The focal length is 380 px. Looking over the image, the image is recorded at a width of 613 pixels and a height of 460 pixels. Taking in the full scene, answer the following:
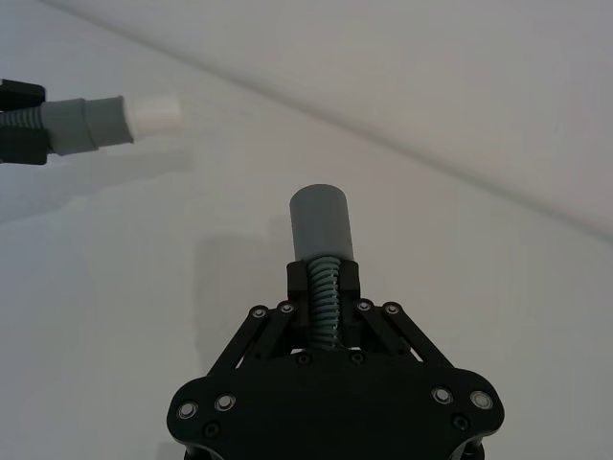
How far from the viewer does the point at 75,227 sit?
0.755 ft

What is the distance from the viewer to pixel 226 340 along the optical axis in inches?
7.95

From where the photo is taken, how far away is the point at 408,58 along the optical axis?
0.930 feet

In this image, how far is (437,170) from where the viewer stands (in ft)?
1.01

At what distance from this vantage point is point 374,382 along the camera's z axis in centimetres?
10.6

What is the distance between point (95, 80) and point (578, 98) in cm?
37.0

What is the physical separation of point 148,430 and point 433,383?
0.14 m

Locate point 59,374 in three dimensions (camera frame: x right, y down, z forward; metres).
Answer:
(-0.121, 0.071, 0.182)

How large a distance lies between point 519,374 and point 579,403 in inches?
1.38

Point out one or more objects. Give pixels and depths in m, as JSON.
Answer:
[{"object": "grey socket", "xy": [320, 219], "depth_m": 0.162}]

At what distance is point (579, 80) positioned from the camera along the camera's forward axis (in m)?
0.24

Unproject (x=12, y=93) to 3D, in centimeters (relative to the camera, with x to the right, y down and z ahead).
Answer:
(-13.7, -6.3, 17.3)

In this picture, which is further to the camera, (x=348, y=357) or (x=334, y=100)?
(x=334, y=100)

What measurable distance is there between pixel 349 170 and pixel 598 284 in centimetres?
19.3

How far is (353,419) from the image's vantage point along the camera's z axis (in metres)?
0.09

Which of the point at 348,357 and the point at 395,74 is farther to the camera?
the point at 395,74

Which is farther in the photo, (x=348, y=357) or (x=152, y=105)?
(x=152, y=105)

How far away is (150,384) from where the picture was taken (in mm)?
185
